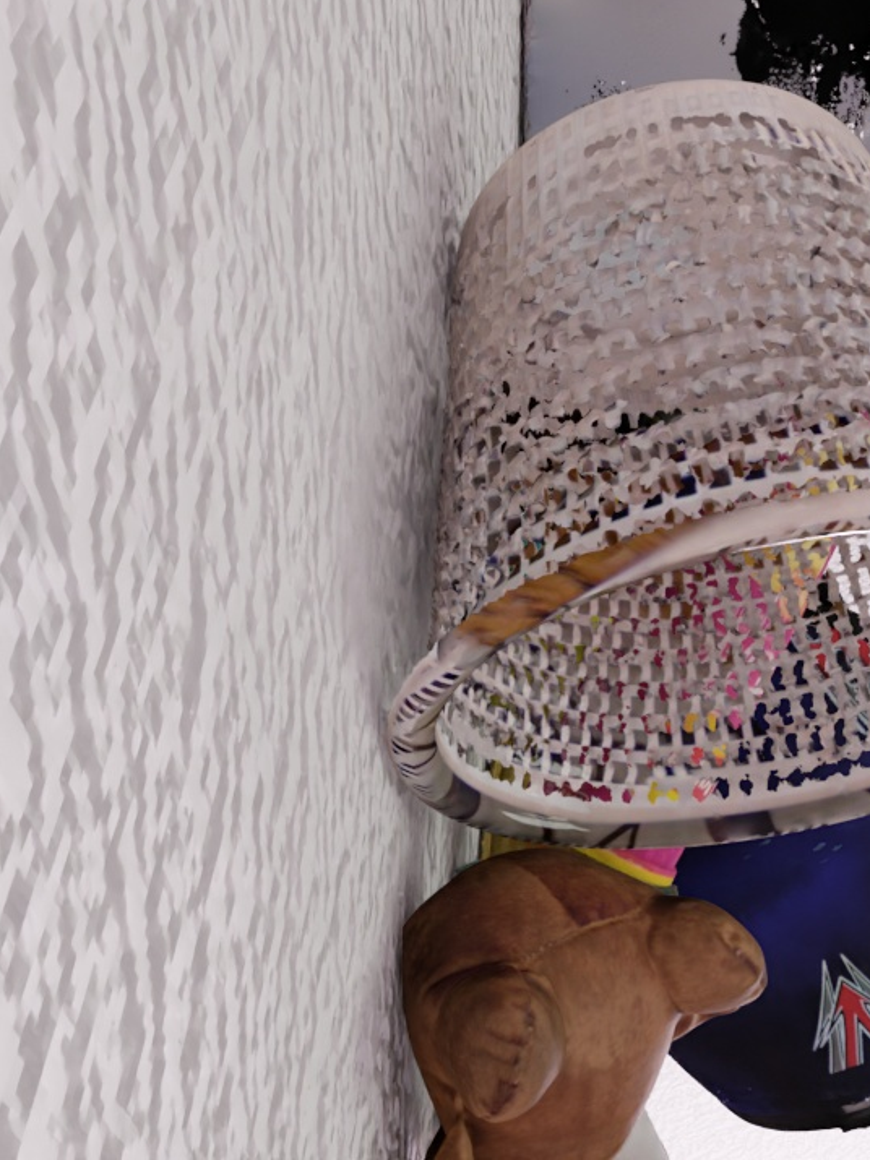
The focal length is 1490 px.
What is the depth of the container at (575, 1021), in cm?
61.5
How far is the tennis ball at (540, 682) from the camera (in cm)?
65.5
